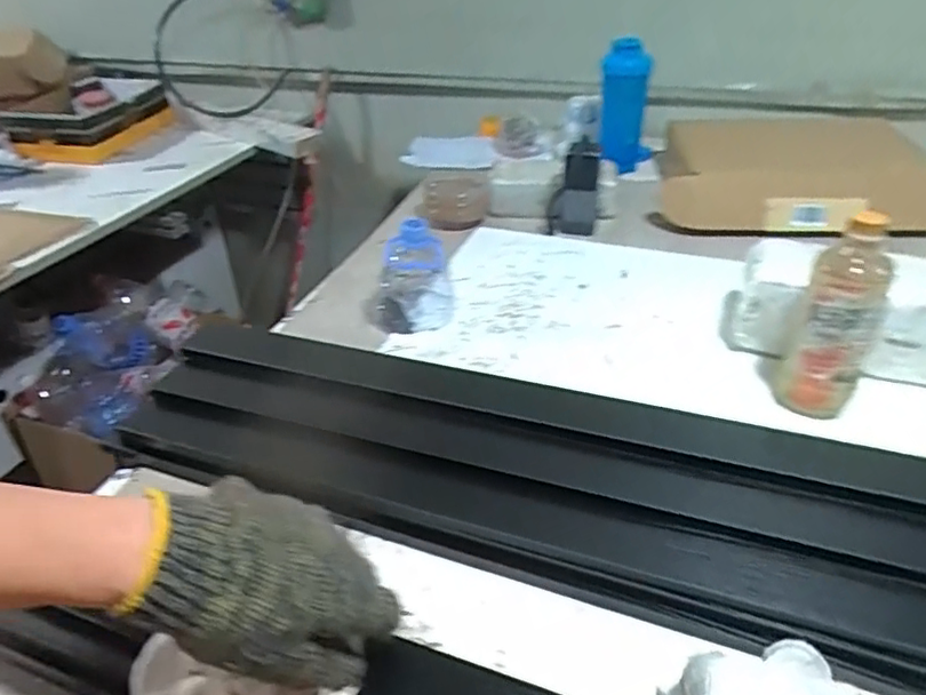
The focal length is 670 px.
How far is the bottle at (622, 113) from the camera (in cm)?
115.3
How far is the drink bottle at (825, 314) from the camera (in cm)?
63.1
